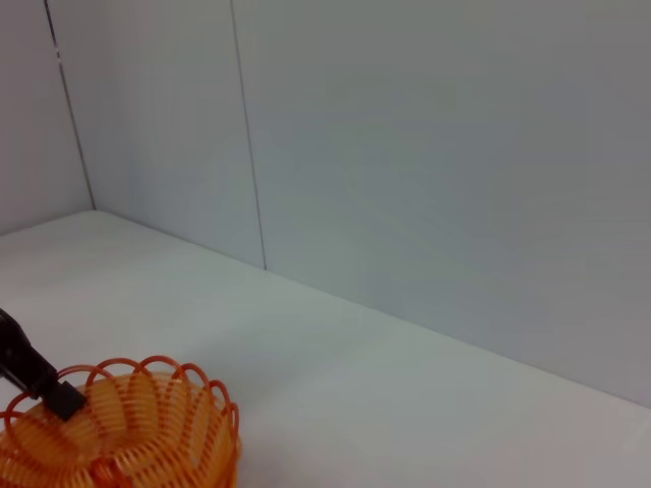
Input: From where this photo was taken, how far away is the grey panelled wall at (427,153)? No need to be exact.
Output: 44 cm
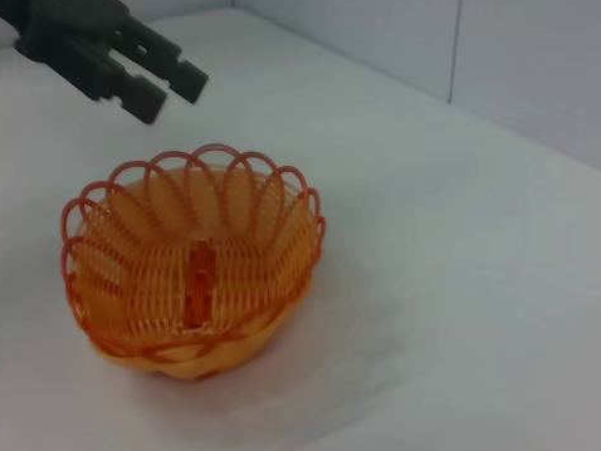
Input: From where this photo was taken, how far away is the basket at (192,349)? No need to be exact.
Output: 30 cm
